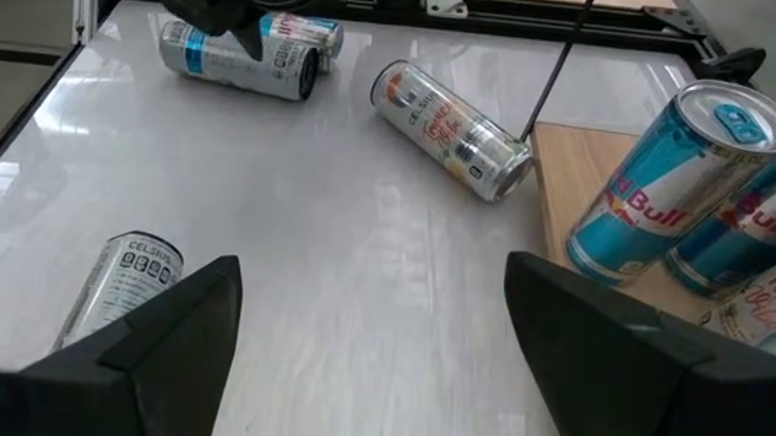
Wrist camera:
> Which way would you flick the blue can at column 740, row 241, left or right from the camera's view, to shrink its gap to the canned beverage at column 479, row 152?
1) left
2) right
1) left
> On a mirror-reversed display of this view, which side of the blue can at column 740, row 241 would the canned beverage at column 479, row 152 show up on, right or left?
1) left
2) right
2) right
